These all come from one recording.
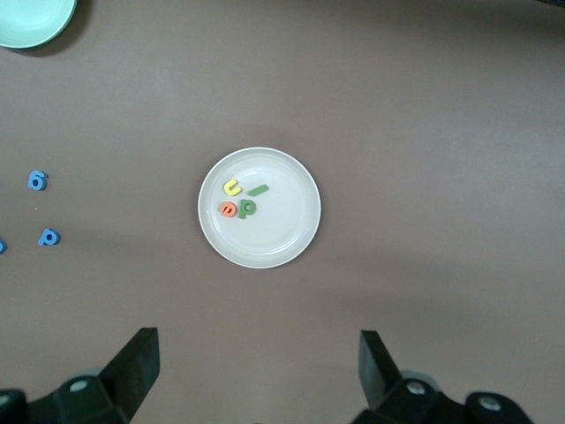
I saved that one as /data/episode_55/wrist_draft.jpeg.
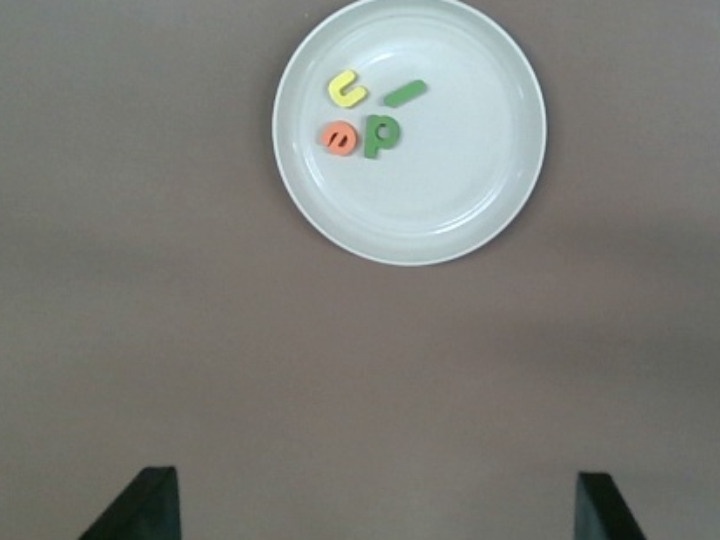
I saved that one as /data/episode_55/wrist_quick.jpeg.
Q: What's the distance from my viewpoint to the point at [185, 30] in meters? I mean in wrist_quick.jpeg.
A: 0.508 meters.
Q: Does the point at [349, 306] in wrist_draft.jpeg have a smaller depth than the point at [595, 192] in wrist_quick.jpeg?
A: Nope.
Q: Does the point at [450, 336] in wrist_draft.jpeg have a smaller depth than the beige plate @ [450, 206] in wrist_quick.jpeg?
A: Nope.
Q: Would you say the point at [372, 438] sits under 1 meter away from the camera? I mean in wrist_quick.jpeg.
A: Yep.
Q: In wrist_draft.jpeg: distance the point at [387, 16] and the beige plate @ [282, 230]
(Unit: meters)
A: 0.379 meters.
